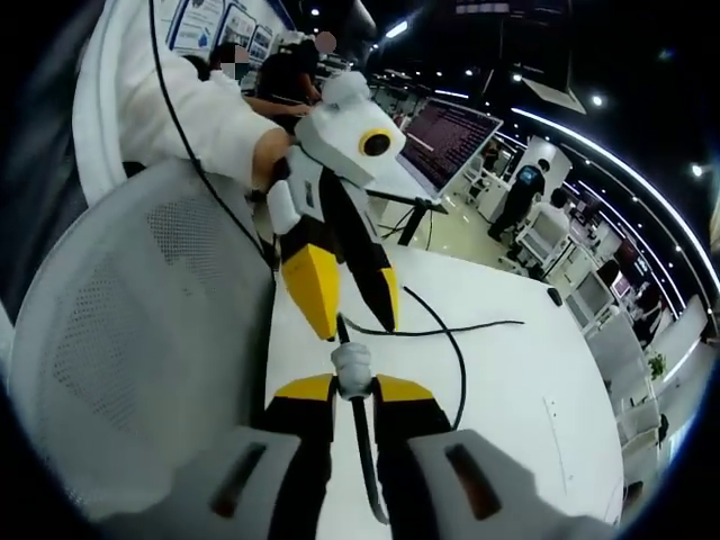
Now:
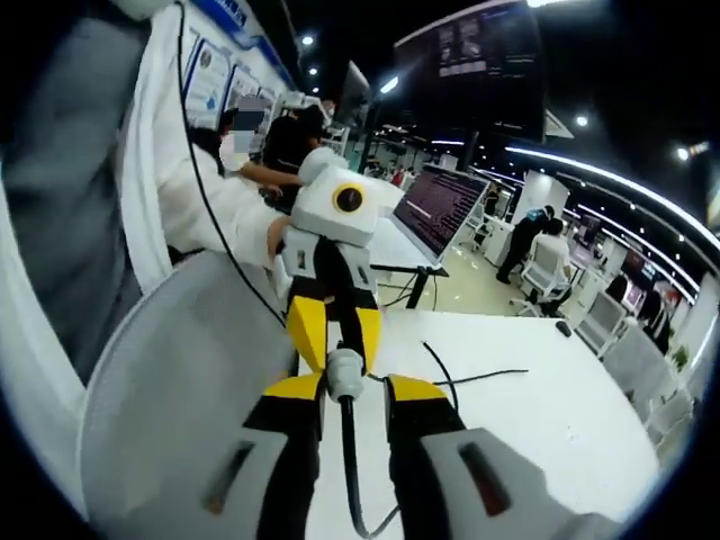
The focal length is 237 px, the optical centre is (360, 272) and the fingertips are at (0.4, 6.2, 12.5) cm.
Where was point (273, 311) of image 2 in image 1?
[246, 230]
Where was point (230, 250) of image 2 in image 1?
[196, 158]
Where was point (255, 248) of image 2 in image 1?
[237, 159]
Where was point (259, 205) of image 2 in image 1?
[245, 109]
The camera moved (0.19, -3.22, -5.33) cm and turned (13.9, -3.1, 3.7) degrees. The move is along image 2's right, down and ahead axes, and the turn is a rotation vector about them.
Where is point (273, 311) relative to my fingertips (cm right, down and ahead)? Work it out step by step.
In image 1: (246, 230)
Lens distortion: too large to triangulate
Depth ~ 35.3 cm
Right of the camera ~ -13.6 cm
Down from the camera ~ 6.1 cm
Offset = (right, down, depth) - fingertips = (-13.6, 6.1, 35.3) - (0.4, 6.2, 12.5) = (-14.0, -0.1, 22.8) cm
Between the fingers? no
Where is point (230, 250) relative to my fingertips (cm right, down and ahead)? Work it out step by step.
In image 1: (196, 158)
Lens distortion: too large to triangulate
Depth ~ 25.0 cm
Right of the camera ~ -15.4 cm
Down from the camera ~ -2.6 cm
Offset = (right, down, depth) - fingertips = (-15.4, -2.6, 25.0) - (0.4, 6.2, 12.5) = (-15.8, -8.8, 12.5) cm
Between the fingers? no
